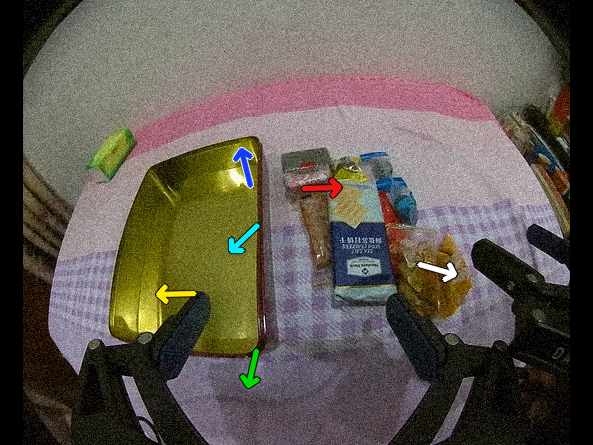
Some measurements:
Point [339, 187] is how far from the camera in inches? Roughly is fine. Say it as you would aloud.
Eight inches.
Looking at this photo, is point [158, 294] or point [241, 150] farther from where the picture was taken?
Point [241, 150].
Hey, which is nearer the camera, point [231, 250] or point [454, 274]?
Point [454, 274].
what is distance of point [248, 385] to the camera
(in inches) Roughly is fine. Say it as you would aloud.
Six inches.
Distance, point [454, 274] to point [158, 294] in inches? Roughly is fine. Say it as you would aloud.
Twelve inches.
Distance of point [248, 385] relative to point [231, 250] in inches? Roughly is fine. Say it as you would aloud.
Six inches.
